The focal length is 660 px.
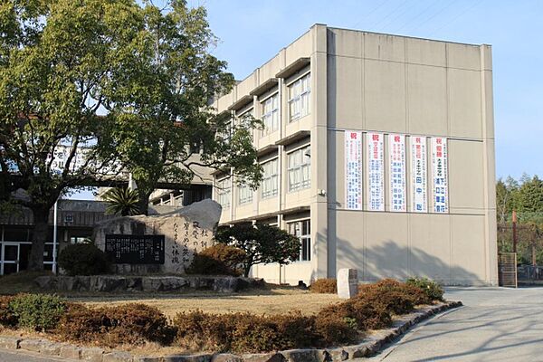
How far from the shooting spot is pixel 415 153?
32.0 metres

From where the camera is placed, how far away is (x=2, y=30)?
17594mm

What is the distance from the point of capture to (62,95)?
16.9 metres

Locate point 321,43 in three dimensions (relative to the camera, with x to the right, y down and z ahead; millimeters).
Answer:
(2373, -6477, 31109)

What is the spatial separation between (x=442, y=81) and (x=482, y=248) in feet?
27.9

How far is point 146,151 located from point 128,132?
77 centimetres

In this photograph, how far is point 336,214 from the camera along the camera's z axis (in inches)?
1206

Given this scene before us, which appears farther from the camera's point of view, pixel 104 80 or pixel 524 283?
pixel 524 283

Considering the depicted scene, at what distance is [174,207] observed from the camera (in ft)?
144

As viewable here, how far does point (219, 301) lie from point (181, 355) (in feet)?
23.0

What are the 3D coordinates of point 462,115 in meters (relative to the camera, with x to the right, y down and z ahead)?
(9.55, -3.29, 33.00)

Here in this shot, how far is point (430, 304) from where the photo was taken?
1766cm

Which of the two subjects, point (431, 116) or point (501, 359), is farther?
point (431, 116)

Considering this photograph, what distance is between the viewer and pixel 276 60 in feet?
118

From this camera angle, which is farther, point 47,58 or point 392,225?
point 392,225

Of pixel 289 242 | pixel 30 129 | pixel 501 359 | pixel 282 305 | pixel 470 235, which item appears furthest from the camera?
pixel 470 235

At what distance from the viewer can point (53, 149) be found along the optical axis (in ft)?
64.0

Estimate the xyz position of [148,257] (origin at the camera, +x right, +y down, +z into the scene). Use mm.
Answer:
(-4027, 2511, 21625)

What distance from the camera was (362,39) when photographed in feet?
105

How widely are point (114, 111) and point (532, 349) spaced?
1266 cm

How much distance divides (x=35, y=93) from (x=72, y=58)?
6.20ft

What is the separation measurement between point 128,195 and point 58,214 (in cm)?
1002

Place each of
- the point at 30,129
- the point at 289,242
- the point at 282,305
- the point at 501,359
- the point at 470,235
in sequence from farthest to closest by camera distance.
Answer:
the point at 470,235, the point at 289,242, the point at 30,129, the point at 282,305, the point at 501,359
